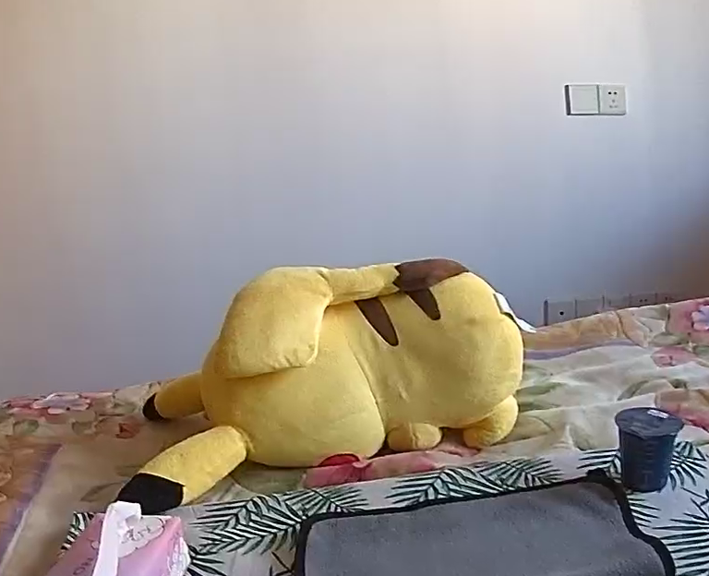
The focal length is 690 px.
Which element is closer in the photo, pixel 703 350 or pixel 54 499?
pixel 54 499

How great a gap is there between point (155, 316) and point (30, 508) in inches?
44.21

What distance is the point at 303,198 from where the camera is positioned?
1746mm

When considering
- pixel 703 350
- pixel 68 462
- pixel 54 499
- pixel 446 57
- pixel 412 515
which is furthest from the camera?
pixel 446 57

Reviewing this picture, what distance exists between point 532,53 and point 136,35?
1002mm

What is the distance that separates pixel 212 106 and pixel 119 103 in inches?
9.68

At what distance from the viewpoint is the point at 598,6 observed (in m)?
1.651

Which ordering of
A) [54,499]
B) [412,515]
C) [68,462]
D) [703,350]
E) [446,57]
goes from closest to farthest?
[412,515], [54,499], [68,462], [703,350], [446,57]

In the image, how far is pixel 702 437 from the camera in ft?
2.358

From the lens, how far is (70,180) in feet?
5.573

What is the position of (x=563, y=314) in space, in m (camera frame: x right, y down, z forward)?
(0.570, 0.063, 1.831)

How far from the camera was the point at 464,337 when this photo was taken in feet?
2.524

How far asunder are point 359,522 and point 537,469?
19.8cm

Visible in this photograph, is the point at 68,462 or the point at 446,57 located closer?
the point at 68,462

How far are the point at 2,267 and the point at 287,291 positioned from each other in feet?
4.358

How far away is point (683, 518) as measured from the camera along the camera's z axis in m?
0.538

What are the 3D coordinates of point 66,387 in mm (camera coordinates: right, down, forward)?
(-822, 247, 1826)

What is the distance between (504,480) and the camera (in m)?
0.646

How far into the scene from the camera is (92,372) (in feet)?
5.973

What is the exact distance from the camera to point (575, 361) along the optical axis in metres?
0.979

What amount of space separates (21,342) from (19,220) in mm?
342

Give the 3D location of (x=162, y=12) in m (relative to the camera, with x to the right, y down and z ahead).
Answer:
(-0.495, -0.718, 1.618)

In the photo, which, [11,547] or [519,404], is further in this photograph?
[519,404]
